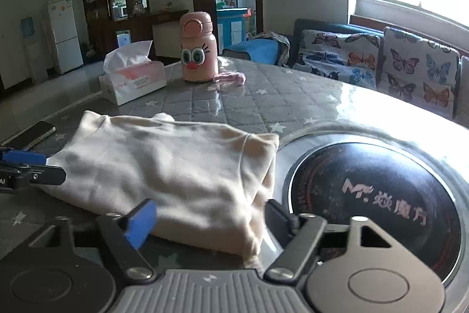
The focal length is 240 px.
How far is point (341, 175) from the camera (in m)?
0.249
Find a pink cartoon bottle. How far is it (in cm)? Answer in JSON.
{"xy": [199, 63], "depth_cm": 48.3}
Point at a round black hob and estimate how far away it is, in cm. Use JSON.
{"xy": [343, 181], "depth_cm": 24.0}
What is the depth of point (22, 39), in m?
3.167
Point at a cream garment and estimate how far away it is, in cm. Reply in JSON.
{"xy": [208, 177], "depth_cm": 22.7}
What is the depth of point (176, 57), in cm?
290.6
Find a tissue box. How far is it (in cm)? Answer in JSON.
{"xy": [144, 78], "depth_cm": 46.3}
